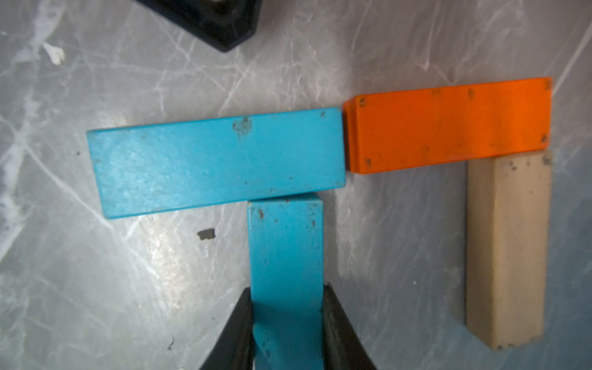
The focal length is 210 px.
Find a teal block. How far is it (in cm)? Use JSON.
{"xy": [285, 243], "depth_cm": 8.0}
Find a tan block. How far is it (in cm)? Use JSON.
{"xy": [508, 249], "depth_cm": 9.5}
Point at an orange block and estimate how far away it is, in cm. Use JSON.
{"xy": [448, 125], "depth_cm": 8.5}
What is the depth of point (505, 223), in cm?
9.3
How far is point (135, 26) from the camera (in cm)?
8.0
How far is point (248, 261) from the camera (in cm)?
9.6
